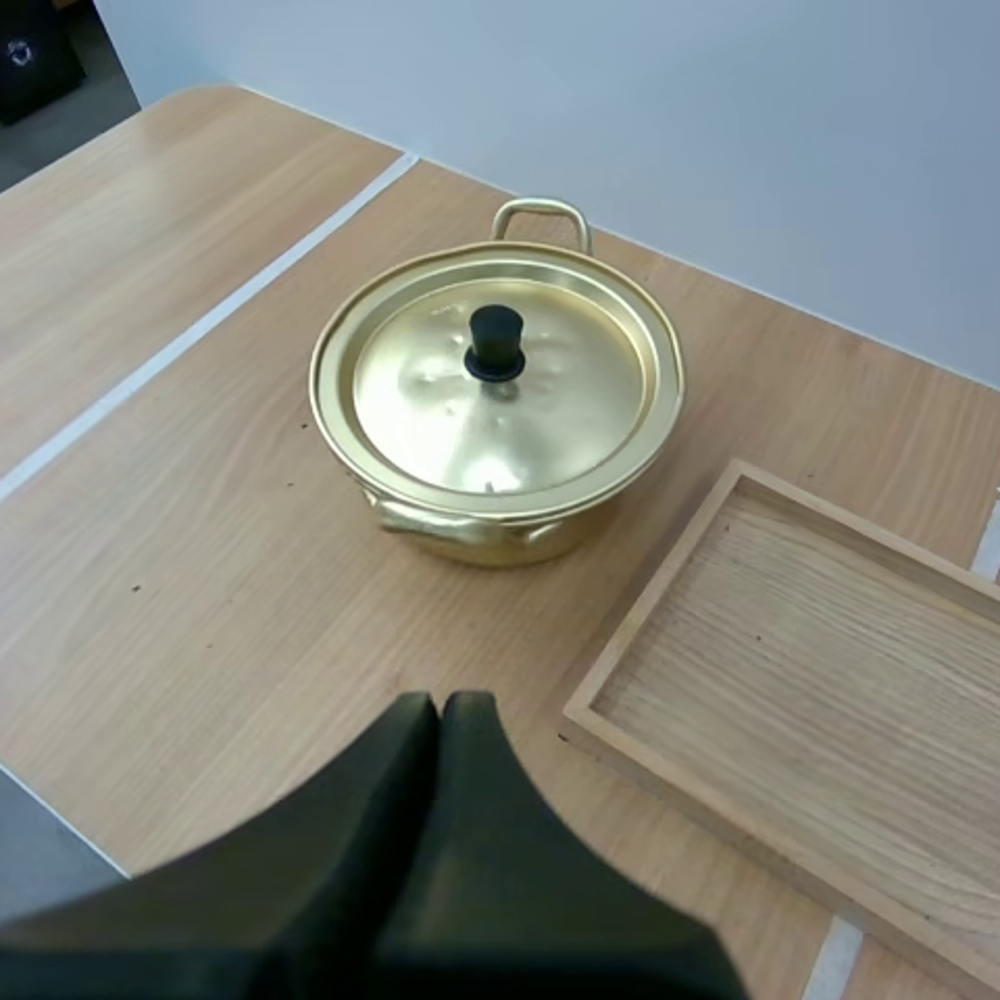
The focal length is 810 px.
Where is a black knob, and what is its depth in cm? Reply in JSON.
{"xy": [492, 338], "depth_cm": 34.3}
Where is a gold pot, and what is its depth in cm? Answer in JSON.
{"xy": [492, 407], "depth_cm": 35.1}
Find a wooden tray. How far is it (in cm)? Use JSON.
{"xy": [840, 688], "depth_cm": 34.9}
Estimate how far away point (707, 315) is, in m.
0.496
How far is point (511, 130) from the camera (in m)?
0.526
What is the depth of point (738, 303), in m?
0.502
